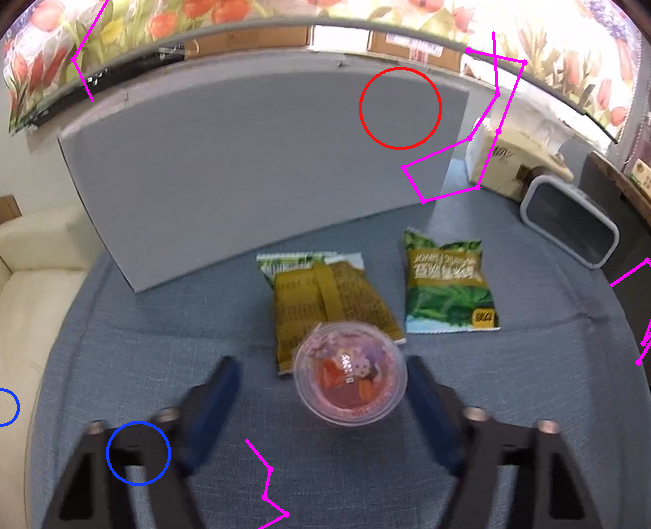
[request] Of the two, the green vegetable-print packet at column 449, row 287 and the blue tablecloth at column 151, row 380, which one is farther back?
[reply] green vegetable-print packet
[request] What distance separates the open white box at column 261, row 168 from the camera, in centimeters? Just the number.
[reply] 14.8
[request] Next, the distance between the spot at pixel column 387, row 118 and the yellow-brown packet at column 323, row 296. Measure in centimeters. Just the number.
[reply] 12.7
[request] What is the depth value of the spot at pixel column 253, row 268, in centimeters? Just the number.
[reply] 17.8
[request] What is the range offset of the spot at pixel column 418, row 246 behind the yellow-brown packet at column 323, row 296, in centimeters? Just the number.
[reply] 3.2
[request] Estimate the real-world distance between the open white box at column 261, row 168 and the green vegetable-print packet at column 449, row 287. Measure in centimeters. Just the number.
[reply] 13.4
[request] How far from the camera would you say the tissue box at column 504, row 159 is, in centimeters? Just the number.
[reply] 25.7
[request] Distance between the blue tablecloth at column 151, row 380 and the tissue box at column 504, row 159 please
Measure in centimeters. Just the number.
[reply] 39.1
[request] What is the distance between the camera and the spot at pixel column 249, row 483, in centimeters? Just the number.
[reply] 9.0
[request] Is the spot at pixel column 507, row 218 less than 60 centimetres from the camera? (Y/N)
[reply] Y
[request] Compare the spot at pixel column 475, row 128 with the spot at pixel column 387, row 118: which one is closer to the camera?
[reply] spot at pixel column 387, row 118
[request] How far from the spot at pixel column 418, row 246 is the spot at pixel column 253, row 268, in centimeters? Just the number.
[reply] 11.3
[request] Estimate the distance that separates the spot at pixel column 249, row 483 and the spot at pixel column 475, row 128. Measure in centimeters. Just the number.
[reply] 43.9
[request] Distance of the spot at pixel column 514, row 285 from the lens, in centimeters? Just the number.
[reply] 18.5
